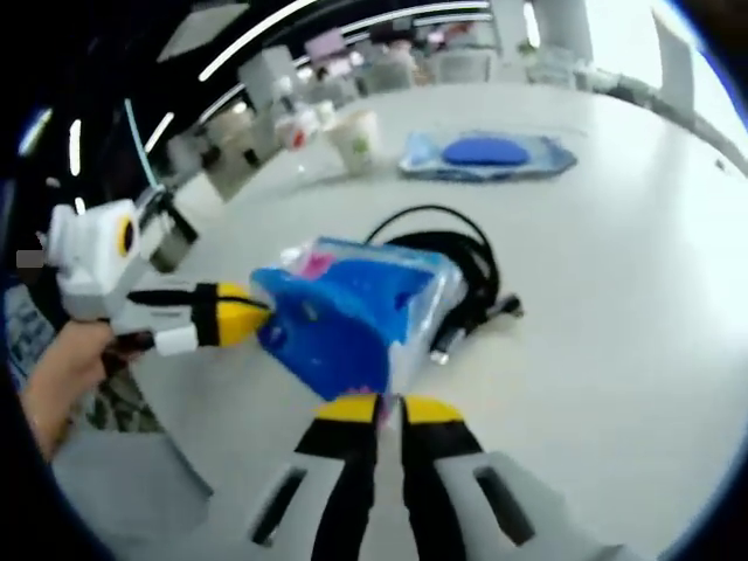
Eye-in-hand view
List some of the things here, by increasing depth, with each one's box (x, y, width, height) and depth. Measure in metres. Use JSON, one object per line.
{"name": "blue wet wipe pack", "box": [251, 238, 213, 163], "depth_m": 0.137}
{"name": "black cable", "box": [365, 205, 159, 156], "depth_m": 0.141}
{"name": "blue wet wipe pack", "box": [399, 131, 178, 51], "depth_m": 0.256}
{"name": "paper cup", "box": [326, 110, 55, 65], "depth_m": 0.268}

